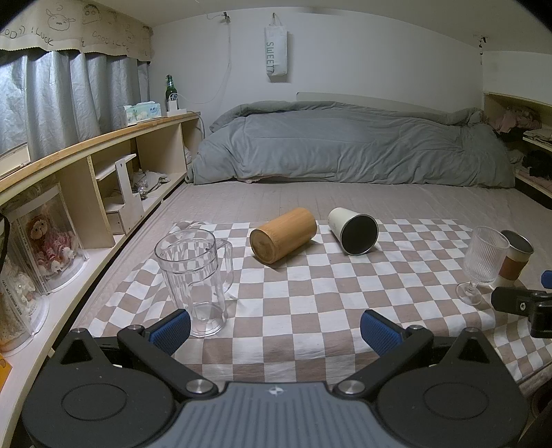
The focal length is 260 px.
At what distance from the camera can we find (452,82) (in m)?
1.134

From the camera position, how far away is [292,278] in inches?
17.19

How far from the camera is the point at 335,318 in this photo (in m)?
0.355

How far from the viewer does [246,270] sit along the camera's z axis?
18.01 inches

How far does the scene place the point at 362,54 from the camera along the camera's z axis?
1114 millimetres

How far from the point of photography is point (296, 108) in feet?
4.052

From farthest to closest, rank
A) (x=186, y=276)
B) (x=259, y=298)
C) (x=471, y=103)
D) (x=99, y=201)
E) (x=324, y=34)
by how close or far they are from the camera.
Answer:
(x=471, y=103) > (x=324, y=34) > (x=99, y=201) > (x=259, y=298) > (x=186, y=276)

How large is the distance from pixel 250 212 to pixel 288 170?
353 millimetres

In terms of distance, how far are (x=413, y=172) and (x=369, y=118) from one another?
0.387m

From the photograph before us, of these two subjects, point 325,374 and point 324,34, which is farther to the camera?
point 324,34

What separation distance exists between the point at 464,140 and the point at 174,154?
1695mm

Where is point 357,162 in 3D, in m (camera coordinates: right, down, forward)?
(0.377, -0.408, 1.092)

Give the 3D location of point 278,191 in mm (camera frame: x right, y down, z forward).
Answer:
(10, -241, 1025)

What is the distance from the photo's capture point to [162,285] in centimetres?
44.1

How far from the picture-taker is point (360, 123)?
3.828 feet

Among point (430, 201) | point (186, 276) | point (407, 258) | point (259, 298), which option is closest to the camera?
point (186, 276)

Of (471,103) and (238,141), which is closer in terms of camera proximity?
(238,141)

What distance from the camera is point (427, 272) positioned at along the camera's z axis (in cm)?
42.7

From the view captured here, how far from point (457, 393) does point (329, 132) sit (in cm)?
125.3

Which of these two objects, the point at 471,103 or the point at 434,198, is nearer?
the point at 434,198

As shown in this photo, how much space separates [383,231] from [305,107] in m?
1.004

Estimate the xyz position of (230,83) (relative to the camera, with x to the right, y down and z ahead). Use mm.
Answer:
(-252, -947, 1215)

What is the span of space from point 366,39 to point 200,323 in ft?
5.419
